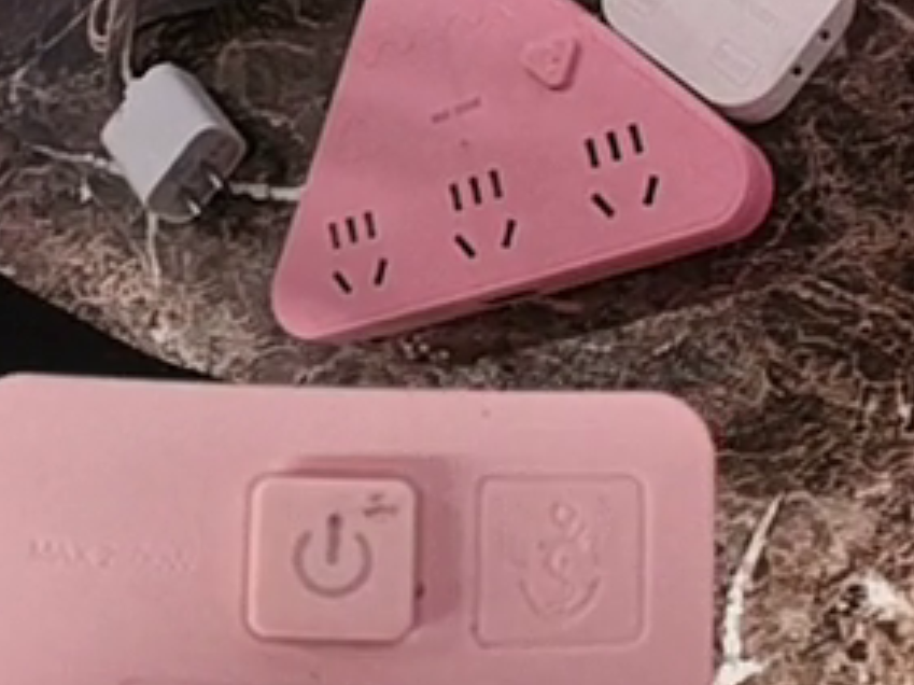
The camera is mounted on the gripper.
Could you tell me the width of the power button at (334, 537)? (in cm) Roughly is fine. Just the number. 1
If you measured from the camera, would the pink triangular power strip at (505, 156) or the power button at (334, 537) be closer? power button
